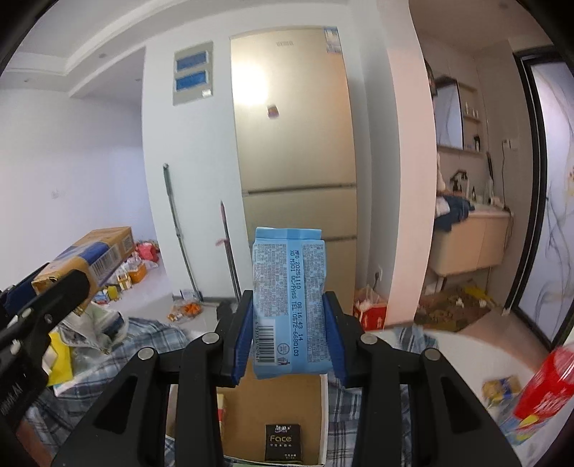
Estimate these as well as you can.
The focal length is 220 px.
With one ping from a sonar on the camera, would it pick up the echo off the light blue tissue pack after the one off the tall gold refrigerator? no
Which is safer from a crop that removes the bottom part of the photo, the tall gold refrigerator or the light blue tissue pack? the tall gold refrigerator
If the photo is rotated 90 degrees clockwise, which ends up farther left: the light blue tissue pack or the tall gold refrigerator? the light blue tissue pack
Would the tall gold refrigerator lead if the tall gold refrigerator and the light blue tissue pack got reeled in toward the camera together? no
